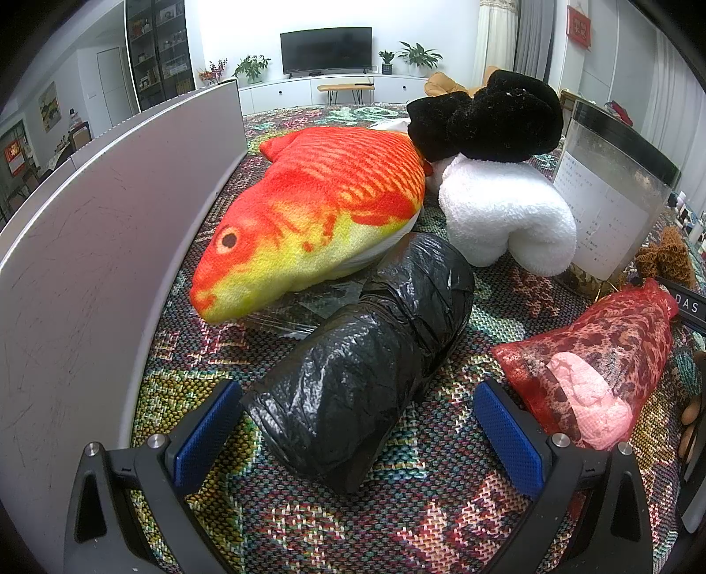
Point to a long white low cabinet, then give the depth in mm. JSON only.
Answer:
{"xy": [293, 92], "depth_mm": 2014}

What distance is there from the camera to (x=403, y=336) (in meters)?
0.087

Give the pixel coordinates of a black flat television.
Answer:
(326, 50)

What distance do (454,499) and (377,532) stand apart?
0.031m

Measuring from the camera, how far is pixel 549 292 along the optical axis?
13.9 cm

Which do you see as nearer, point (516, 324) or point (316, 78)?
point (516, 324)

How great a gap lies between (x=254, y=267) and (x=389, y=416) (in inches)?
2.89

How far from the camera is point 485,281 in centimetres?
14.4

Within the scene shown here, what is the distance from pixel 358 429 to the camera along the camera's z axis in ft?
0.236

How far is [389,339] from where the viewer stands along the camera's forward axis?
3.30 inches

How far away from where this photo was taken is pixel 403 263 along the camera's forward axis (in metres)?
0.102

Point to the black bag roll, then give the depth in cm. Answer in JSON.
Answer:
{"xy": [366, 371], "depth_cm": 7.8}

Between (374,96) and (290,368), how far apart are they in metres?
2.845

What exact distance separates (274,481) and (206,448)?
0.030 metres

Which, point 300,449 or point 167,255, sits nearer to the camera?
point 300,449

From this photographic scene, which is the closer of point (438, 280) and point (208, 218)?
point (438, 280)

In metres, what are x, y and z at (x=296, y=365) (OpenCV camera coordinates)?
(-0.018, 0.018, 0.078)

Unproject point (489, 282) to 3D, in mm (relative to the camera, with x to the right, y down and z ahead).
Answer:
(76, -12, 143)

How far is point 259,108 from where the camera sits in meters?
2.089

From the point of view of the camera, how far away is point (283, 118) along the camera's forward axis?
1.141 feet
